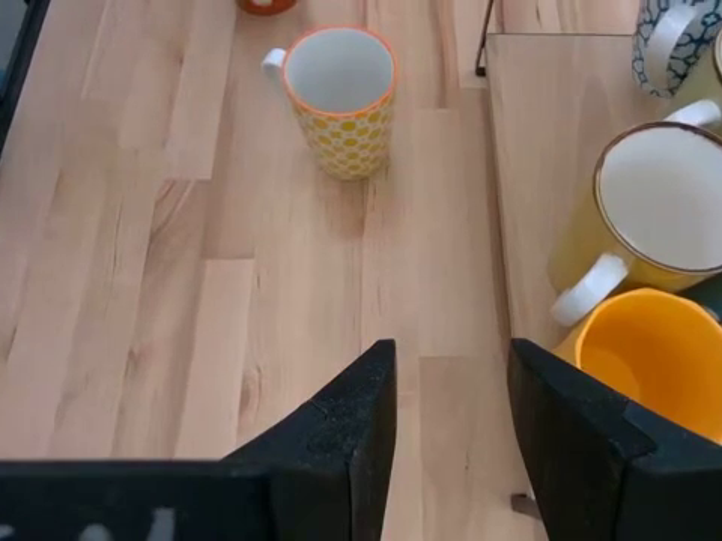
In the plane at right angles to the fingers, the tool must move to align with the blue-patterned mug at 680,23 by 17.2cm to the right and 10.0cm up.
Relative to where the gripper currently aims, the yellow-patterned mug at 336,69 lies 7.2cm to the left and 7.2cm up.
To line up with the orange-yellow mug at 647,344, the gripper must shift right.
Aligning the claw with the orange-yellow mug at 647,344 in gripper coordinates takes 13.9cm to the right and 9.4cm down.
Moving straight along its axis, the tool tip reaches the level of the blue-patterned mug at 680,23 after 27.3cm.
